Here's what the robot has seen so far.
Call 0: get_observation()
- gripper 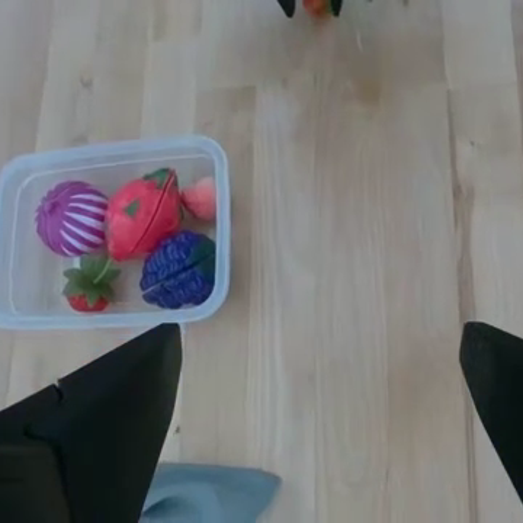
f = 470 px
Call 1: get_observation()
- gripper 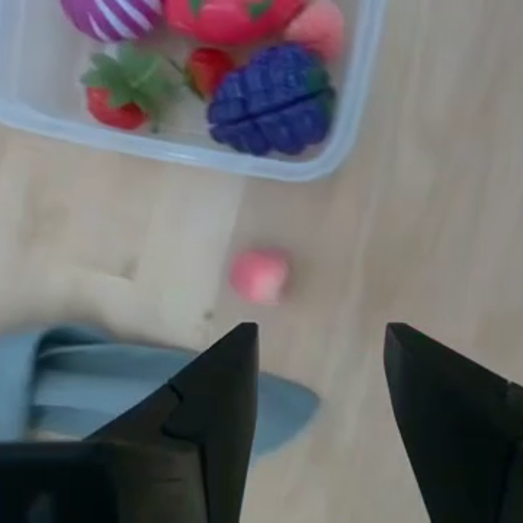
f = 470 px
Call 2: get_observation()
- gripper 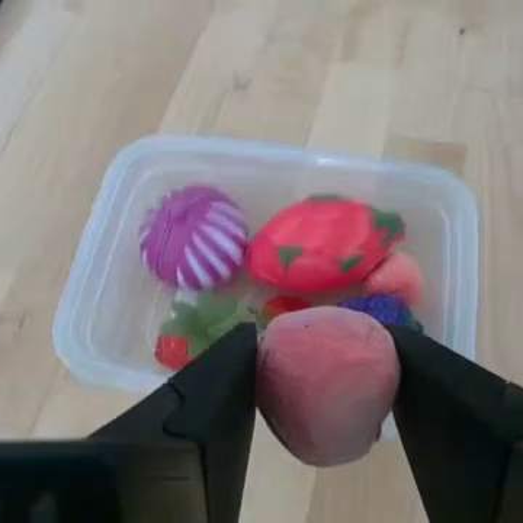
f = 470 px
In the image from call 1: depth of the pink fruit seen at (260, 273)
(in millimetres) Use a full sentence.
The distance between the lens and the pink fruit seen at (260, 273) is 240 millimetres.
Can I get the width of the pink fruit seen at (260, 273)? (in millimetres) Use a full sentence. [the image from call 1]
From the image, the width of the pink fruit seen at (260, 273) is estimated at 33 millimetres.
